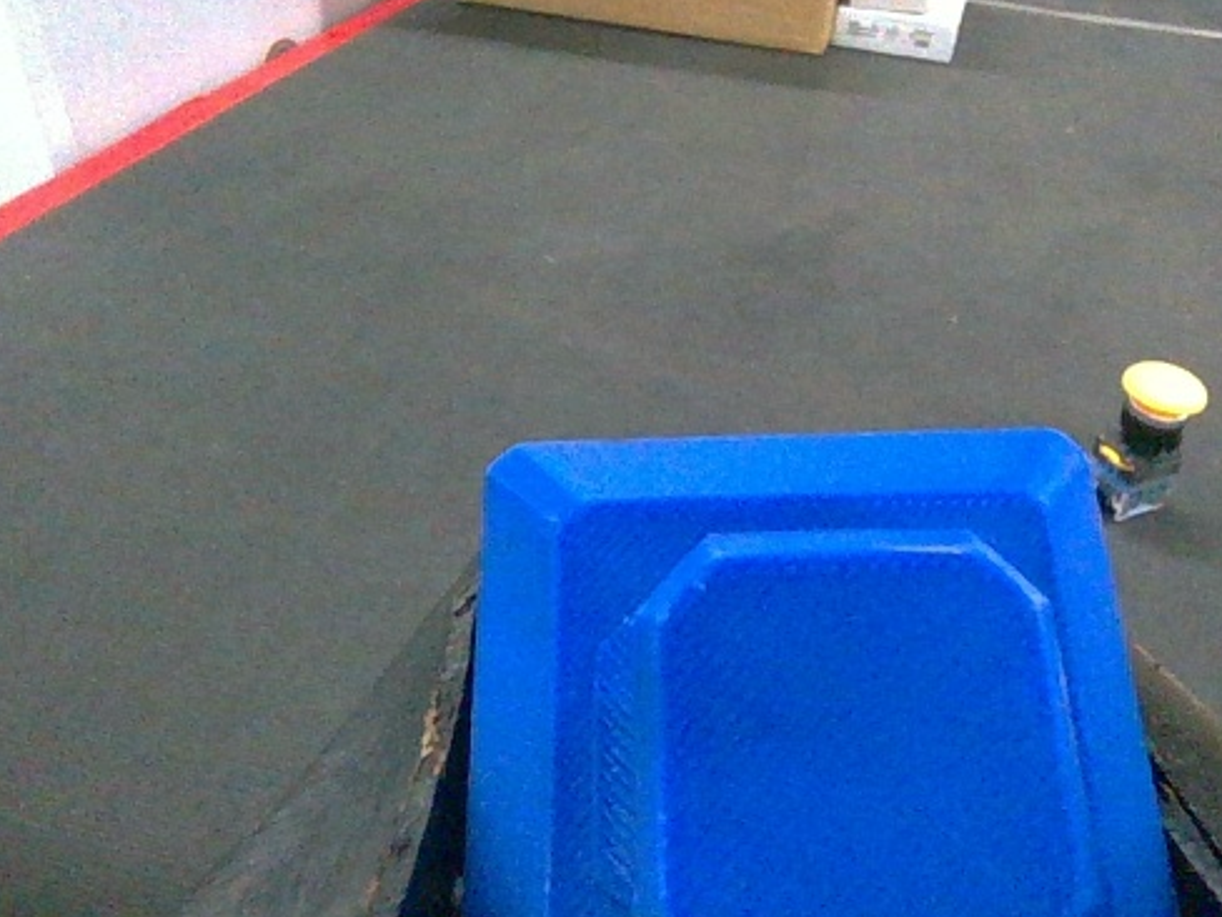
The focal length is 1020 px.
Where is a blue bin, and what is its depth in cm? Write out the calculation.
Position in the image: (802, 682)
Opposite edges: (477, 682), (1130, 682)
Size in pixels = 1130 - 477 = 653 px
Actual size ~ 4.5 cm
Distance from the camera = focal length * actual size / size in pixels = 1020 * 4.5 / 653 = 7.0 cm
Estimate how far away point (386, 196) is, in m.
0.806
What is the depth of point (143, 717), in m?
0.404
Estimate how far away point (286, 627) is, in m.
0.445
